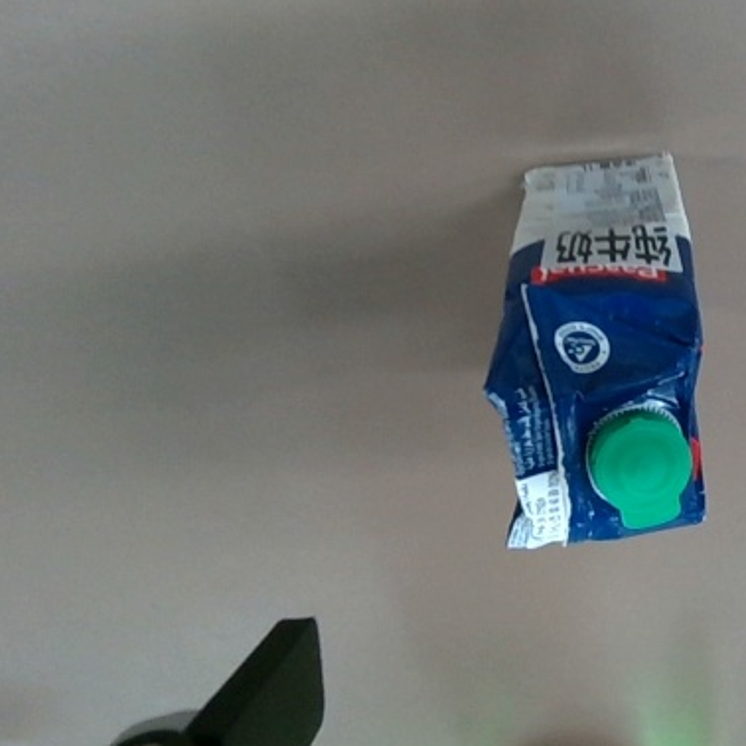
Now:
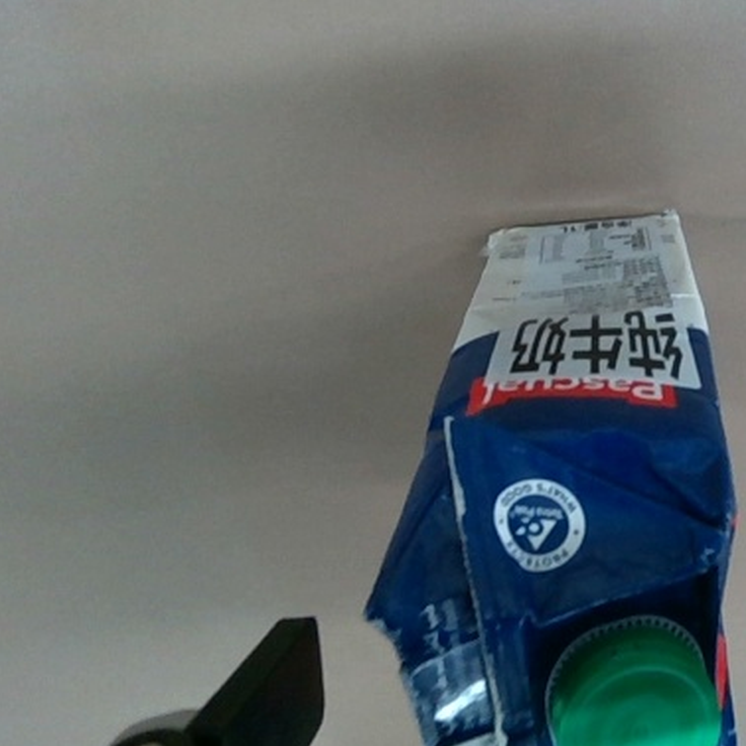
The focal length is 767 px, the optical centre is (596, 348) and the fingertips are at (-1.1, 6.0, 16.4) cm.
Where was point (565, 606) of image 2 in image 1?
[599, 391]
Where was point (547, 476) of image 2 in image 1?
[586, 320]
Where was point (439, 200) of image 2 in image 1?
[485, 143]
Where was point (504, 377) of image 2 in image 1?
[553, 265]
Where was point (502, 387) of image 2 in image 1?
[553, 271]
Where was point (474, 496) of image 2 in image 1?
[543, 329]
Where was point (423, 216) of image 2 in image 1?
[473, 156]
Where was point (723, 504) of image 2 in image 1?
[693, 334]
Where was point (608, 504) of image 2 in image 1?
[623, 335]
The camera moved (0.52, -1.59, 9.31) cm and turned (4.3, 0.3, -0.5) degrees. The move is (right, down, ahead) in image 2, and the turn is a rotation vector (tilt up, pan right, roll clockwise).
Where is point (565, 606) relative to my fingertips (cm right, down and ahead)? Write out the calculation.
Match in image 1: (599, 391)
Lens distortion: small
With the camera's turn undone = (599, 391) rotated by (-4.3, -0.3, 0.5) degrees = (594, 449)
Parallax in y = 449 - 606 = -157 px
Pixels from centre = 449 - 348 = 101 px
Depth = (focal length · move down - pixels from centre · move ahead) / parallax = (767 · (-1.59) - 101 · 9.31) / (-157) = (-1219.53 - 940.31) / (-157) = -2159.84 / (-157) = 13.8 cm
Right of the camera = (x - centre x) · depth / focal length = (565 - 596) · 13.8 / 767 = -0.6 cm
Down from the camera = (y - centre y) · depth / focal length = (606 - 348) · 13.8 / 767 = 4.6 cm
From the fingertips = (right, down, depth) - fingertips = (-0.6, 4.6, 13.8) - (-1.1, 6.0, 16.4) = (0.5, -1.4, -2.6) cm
Between the fingers? maybe
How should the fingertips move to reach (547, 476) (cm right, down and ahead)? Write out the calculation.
Match in image 1: (586, 320)
Lens distortion: small
With the camera's turn undone = (586, 320) rotated by (-4.3, -0.3, 0.5) degrees = (582, 377)
Parallax in y = 377 - 476 = -99 px
Pixels from centre = 377 - 348 = 29 px
Depth = (focal length · move down - pixels from centre · move ahead) / parallax = (767 · (-1.59) - 29 · 9.31) / (-99) = (-1219.53 - 269.99) / (-99) = -1489.52 / (-99) = 15.0 cm
Right of the camera = (x - centre x) · depth / focal length = (547 - 596) · 15.0 / 767 = -1.0 cm
Down from the camera = (y - centre y) · depth / focal length = (476 - 348) · 15.0 / 767 = 2.5 cm
From the fingertips = (right, down, depth) - fingertips = (-1.0, 2.5, 15.0) - (-1.1, 6.0, 16.4) = (0.1, -3.5, -1.4) cm
Between the fingers? no
